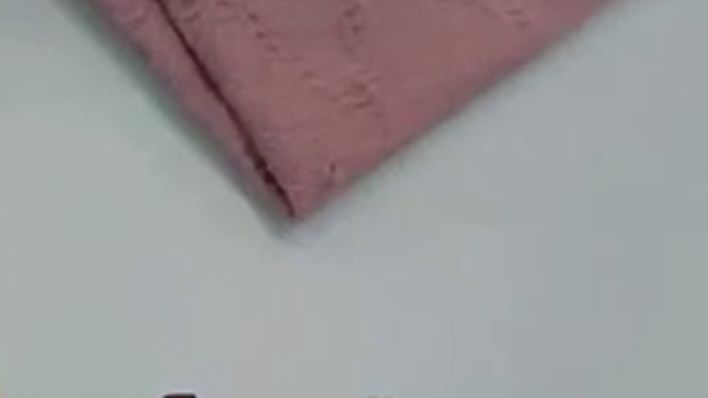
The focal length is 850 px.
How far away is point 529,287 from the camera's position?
301 mm

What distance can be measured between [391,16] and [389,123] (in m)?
0.04

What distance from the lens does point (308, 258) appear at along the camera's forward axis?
27.7 cm

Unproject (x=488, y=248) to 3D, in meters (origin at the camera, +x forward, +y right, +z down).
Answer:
(0.301, 0.044, 0.018)

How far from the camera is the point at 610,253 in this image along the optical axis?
1.041ft

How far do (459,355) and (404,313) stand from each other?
2.2 centimetres

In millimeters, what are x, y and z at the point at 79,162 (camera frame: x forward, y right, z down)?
(261, -88, -12)

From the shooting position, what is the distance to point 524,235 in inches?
12.14

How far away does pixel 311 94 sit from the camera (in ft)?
0.96

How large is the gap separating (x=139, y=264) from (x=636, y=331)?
17.2 centimetres

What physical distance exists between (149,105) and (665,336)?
0.19 meters

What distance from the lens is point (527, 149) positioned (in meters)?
0.32

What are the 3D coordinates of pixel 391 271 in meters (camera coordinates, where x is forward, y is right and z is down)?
(0.285, 0.011, 0.025)

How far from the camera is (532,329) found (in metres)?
0.29

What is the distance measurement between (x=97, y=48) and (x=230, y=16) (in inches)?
1.82

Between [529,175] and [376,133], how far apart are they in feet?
0.20

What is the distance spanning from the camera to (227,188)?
0.905 ft

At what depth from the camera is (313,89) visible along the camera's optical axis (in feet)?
0.96
